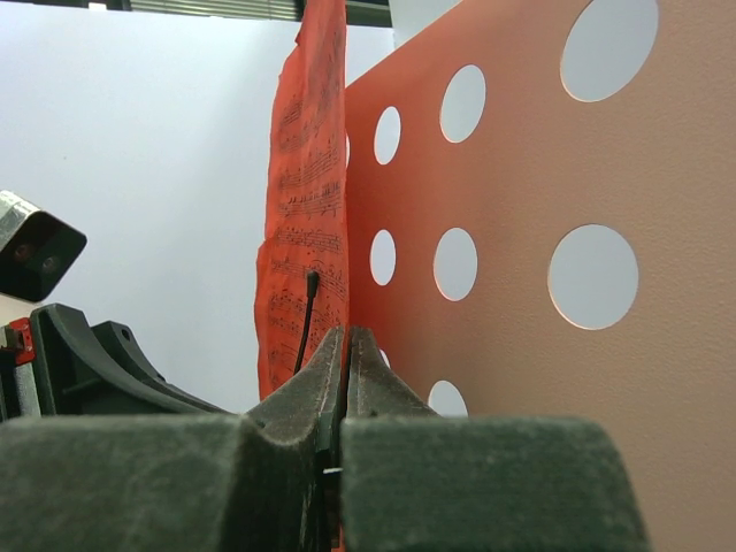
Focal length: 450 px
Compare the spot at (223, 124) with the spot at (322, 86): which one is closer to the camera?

spot at (322, 86)

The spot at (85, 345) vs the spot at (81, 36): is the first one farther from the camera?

No.

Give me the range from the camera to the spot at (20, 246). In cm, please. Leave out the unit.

20.7

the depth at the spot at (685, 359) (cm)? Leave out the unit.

7.1

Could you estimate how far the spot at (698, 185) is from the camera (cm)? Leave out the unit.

6.9

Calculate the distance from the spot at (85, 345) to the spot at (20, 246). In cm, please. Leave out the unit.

6.0

